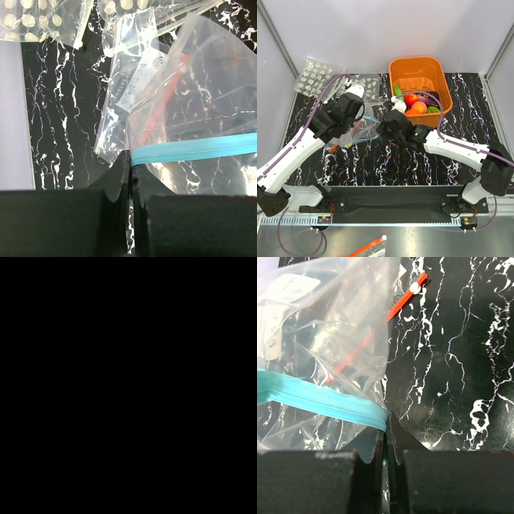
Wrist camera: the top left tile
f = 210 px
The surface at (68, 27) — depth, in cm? 49.3
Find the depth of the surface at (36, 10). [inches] 19.4
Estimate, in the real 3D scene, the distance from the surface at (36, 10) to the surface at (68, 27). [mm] 84
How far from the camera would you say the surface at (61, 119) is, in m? 0.504
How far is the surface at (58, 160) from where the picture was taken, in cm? 50.1
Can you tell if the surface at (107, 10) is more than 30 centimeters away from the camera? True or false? true
